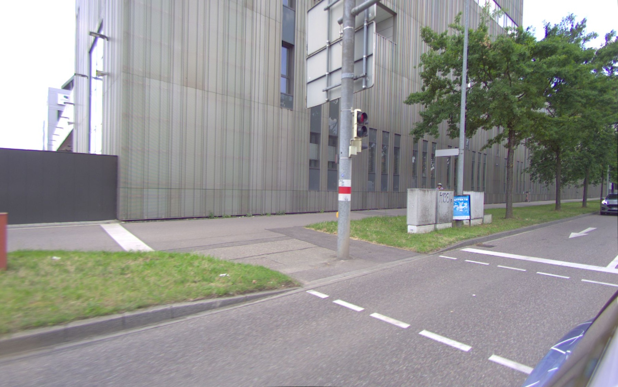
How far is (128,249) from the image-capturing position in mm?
7032

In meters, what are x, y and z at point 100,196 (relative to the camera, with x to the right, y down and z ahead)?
(-6.83, 0.22, 10.68)

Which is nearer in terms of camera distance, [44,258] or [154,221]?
[44,258]

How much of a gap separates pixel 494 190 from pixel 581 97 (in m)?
19.7

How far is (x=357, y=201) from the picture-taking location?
18.4m

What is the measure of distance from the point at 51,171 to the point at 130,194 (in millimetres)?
2248

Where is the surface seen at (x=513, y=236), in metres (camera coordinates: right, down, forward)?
(6.82, 1.48, 10.44)

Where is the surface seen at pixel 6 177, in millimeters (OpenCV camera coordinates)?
(-8546, -345, 9160)

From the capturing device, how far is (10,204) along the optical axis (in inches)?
363

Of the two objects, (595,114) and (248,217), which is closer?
(248,217)

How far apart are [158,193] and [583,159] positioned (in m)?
31.0

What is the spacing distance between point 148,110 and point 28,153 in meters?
3.58

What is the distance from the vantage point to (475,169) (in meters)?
29.1

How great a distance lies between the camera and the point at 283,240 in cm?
870

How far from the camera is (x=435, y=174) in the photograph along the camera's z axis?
2440 centimetres

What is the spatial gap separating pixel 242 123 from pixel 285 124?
222 centimetres

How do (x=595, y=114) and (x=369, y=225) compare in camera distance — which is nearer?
(x=369, y=225)

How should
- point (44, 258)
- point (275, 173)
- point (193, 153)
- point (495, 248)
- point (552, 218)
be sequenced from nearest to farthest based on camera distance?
1. point (44, 258)
2. point (495, 248)
3. point (193, 153)
4. point (275, 173)
5. point (552, 218)

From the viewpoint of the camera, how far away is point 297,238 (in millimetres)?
9083

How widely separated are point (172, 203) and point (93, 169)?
2.66 meters

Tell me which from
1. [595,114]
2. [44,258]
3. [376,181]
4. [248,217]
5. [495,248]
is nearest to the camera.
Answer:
[44,258]

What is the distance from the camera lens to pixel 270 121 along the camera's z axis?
14.4 m

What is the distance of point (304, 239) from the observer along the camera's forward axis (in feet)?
29.3
